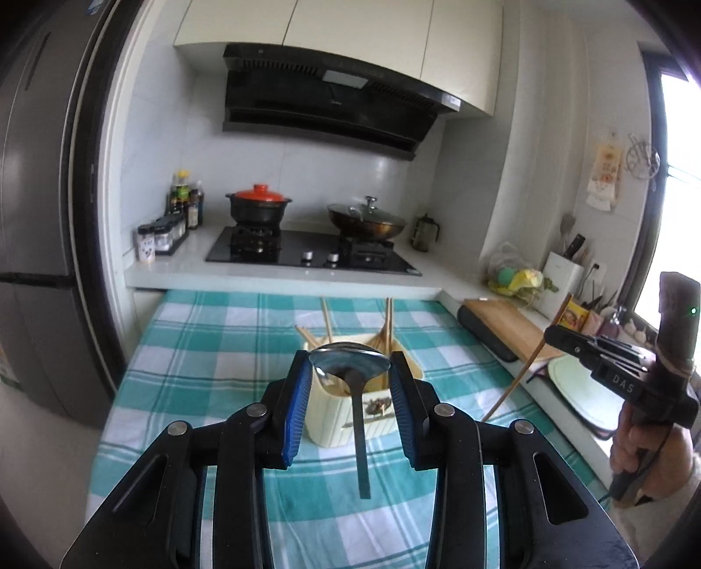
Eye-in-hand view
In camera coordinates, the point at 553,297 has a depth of 847 mm.
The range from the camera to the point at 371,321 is 742 mm.
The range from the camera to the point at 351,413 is 339 mm.
